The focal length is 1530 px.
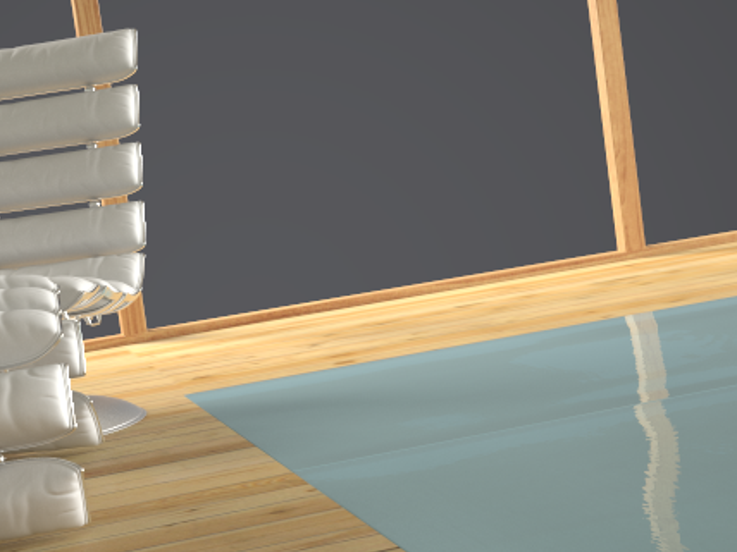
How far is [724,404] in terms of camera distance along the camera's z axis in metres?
3.01

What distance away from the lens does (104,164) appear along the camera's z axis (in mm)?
3880

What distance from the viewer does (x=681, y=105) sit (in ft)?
18.9

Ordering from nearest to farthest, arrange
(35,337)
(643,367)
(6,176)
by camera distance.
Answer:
(35,337) < (643,367) < (6,176)

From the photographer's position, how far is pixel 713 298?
444 centimetres

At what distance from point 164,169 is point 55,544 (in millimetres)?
2733

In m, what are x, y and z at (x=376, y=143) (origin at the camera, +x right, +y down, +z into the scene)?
(0.03, -0.47, 5.40)

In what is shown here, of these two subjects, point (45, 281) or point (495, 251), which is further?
point (495, 251)

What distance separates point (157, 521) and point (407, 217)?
293 cm

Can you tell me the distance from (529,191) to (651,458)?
3.00 metres

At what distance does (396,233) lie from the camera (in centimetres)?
544

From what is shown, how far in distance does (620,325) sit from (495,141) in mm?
1528

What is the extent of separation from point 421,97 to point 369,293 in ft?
2.36

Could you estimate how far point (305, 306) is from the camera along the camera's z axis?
5.33 meters

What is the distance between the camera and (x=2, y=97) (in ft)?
13.3

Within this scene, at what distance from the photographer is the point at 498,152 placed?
554cm

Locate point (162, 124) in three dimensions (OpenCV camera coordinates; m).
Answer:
(-0.70, -0.52, 5.17)

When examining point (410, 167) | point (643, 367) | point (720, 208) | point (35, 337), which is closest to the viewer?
point (35, 337)

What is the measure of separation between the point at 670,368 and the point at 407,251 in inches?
82.7

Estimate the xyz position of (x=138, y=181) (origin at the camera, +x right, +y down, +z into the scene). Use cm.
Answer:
(-59, -24, 389)

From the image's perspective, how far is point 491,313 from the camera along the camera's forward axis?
186 inches

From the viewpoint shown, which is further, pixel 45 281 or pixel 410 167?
pixel 410 167
